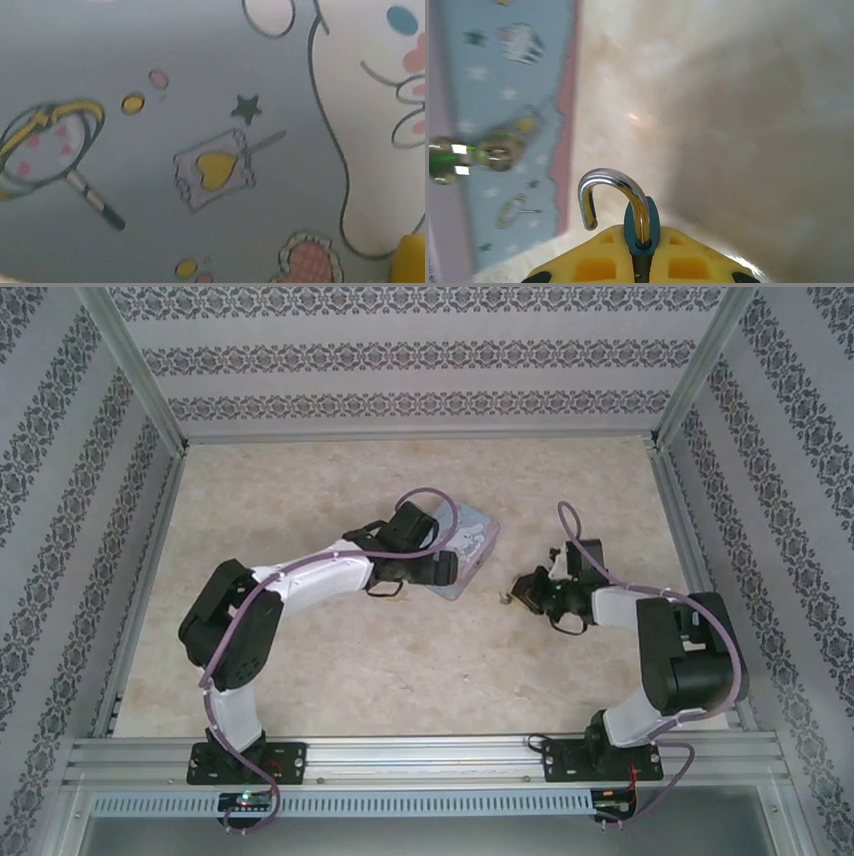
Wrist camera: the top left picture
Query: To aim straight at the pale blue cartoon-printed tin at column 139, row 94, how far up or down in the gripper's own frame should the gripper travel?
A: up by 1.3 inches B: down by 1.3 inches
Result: A: up by 1.3 inches
